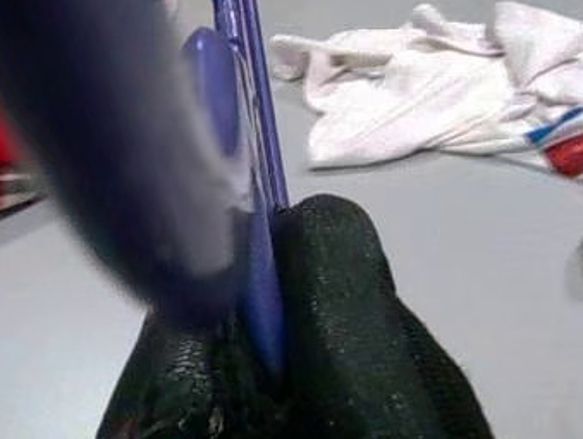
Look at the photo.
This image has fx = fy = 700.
- range to the point at (157, 104): 6.2 centimeters
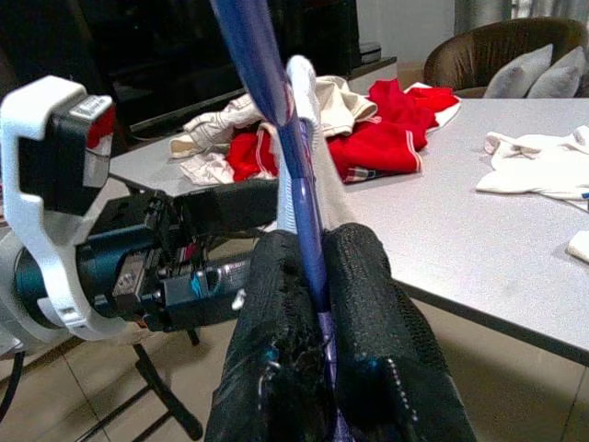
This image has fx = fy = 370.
- range to the blue bar near (248, 56): 6.1 centimeters
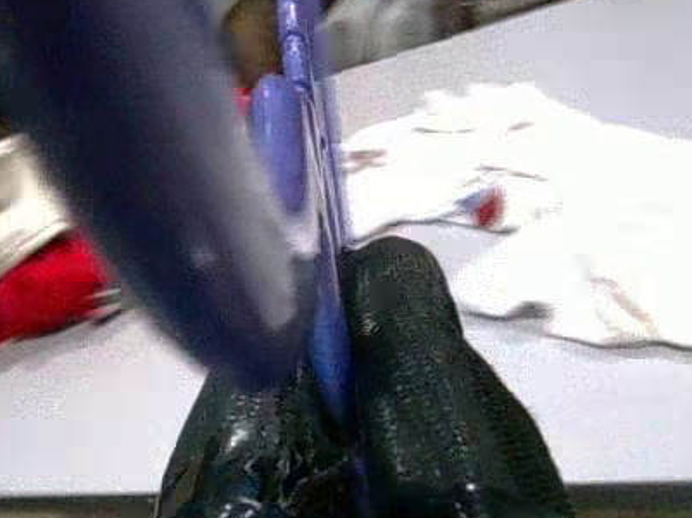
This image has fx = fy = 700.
- range to the point at (295, 372): 6.9 centimeters
